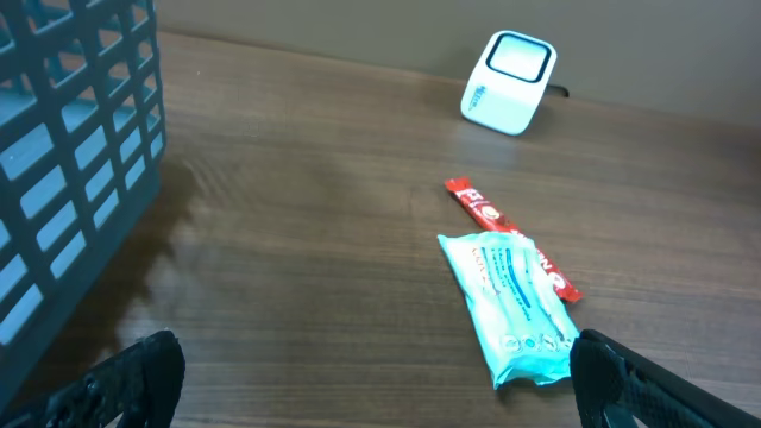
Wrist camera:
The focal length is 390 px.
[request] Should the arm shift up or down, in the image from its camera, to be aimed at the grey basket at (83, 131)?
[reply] Up.
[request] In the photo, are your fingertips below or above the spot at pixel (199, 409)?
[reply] Above.
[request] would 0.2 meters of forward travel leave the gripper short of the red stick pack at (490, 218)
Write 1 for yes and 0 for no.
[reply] 1
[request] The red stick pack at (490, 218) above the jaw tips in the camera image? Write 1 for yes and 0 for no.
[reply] 1.
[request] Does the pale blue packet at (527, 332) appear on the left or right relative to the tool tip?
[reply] Right.
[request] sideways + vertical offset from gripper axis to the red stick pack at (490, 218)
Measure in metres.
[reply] Right: 0.099 meters / down: 0.085 meters.
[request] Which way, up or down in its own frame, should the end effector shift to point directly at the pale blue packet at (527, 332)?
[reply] Down.
